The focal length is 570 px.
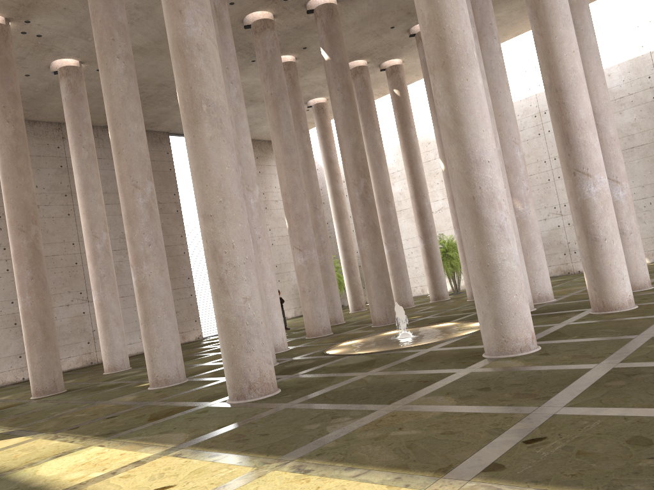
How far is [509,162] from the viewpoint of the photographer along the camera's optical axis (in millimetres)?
15596

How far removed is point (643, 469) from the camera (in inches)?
147

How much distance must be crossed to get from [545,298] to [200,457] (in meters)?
11.8

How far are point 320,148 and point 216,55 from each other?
60.1 feet

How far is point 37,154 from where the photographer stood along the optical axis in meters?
23.6

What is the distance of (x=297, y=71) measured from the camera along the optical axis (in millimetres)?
22198

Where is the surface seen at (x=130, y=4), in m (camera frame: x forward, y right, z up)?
(16.30, -5.65, 6.94)

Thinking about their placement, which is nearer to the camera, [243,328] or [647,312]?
[243,328]

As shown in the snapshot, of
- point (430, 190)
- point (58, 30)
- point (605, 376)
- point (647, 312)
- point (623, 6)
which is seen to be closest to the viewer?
point (605, 376)

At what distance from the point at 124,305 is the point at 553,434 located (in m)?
23.2

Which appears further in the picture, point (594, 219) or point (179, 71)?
point (594, 219)

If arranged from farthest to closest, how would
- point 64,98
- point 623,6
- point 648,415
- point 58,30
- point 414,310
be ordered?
point 623,6 > point 414,310 > point 64,98 > point 58,30 > point 648,415

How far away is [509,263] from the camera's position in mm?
8600

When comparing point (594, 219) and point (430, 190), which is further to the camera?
point (430, 190)

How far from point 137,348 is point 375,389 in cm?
1973

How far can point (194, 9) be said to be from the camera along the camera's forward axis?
9256mm

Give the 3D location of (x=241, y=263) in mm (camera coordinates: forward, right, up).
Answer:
(8987, -1363, -289)

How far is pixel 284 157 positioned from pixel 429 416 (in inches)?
510

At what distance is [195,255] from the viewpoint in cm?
2865

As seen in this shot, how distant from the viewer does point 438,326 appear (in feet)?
47.2

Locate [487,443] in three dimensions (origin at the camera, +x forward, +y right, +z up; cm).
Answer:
(480, 136, -168)

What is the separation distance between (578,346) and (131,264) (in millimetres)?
9155

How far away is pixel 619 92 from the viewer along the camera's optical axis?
23.2 metres
